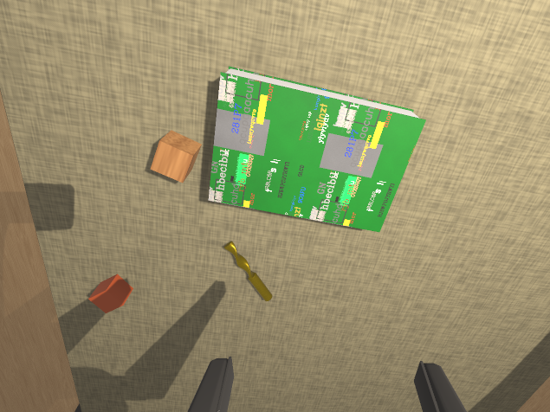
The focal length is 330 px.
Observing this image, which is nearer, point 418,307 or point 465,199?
point 465,199

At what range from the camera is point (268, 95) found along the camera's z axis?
26.8 centimetres

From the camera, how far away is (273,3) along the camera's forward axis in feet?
0.871

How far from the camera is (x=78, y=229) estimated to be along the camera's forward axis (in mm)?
392

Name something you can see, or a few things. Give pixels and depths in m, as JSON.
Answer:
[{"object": "block", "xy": [111, 293], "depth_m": 0.403}, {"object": "cube", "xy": [175, 156], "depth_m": 0.305}, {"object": "book", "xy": [308, 150], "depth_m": 0.289}]

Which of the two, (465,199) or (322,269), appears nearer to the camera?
(465,199)

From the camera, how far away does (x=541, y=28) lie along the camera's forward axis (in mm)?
257

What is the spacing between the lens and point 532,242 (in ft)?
1.190

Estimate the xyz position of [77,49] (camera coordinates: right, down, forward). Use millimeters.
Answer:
(-166, -133, 296)

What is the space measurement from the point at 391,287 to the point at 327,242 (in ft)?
0.363

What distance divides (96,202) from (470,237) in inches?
16.58

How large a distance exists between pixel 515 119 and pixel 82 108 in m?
0.408

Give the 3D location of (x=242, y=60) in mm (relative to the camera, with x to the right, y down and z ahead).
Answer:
(-27, -126, 289)

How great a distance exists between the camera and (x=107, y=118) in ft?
1.063

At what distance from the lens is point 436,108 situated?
29.6cm

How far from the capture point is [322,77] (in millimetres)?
290

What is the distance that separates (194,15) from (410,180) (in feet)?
0.827
